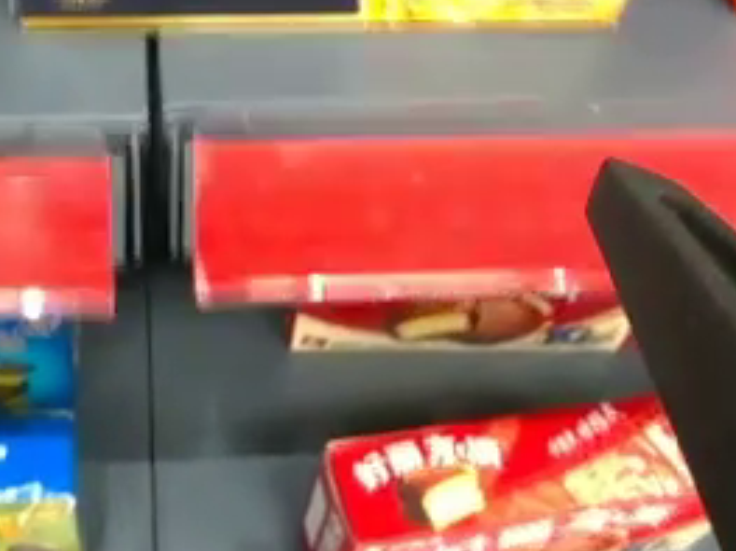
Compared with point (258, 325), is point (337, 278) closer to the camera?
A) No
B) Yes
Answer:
B
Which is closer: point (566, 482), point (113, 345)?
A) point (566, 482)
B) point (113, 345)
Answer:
A
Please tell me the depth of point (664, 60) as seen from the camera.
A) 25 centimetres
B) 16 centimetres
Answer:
A
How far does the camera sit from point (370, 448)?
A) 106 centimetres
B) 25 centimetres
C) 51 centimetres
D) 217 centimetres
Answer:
C
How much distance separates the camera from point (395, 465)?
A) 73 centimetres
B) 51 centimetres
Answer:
B
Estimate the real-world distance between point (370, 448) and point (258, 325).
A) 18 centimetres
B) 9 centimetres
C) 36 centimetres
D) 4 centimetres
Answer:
A
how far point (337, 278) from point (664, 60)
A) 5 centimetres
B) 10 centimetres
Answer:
B
